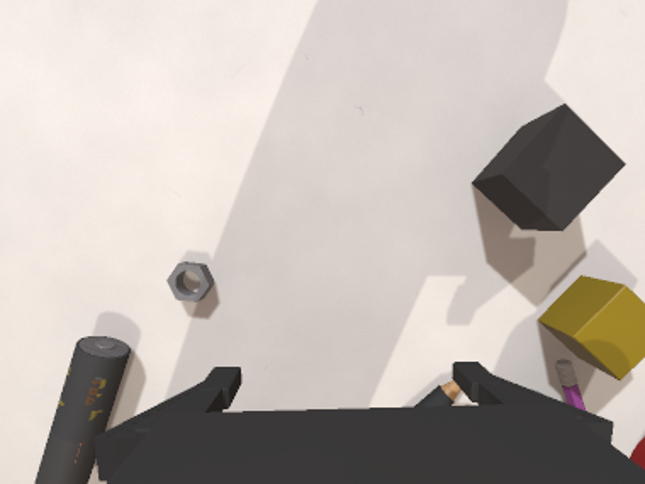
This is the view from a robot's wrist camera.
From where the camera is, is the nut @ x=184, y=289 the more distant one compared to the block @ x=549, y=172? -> Yes
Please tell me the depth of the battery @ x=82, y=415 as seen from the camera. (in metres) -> The battery @ x=82, y=415 sits about 0.157 metres away.
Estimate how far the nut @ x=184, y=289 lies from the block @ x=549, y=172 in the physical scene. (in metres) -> They're about 0.154 metres apart.
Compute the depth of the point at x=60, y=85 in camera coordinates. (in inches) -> Somewhere near 6.8 inches.
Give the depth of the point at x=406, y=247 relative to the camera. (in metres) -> About 0.168 metres from the camera.
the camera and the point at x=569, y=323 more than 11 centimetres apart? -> Yes
